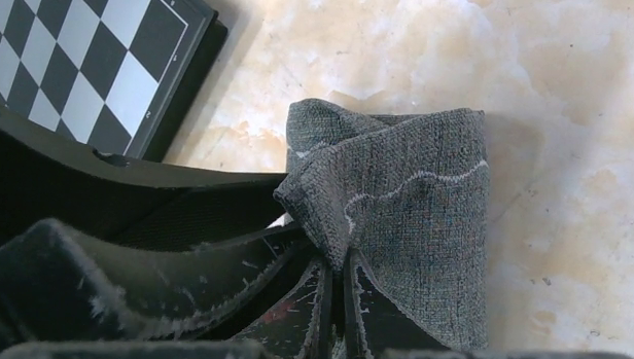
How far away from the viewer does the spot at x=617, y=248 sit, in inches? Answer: 5.4
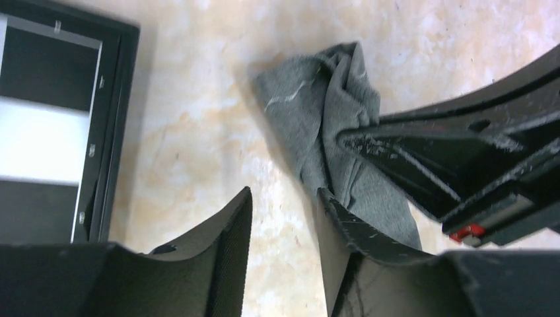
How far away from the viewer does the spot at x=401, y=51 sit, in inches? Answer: 9.9
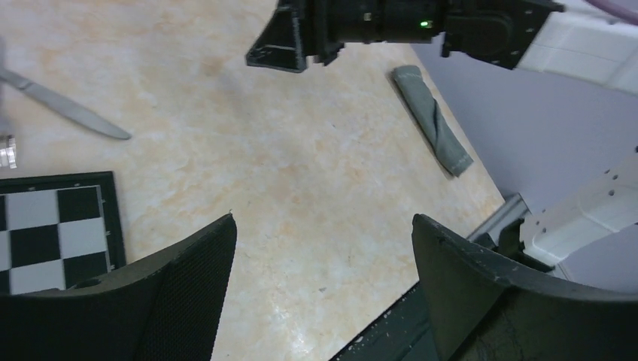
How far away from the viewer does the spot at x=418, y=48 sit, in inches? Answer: 33.0
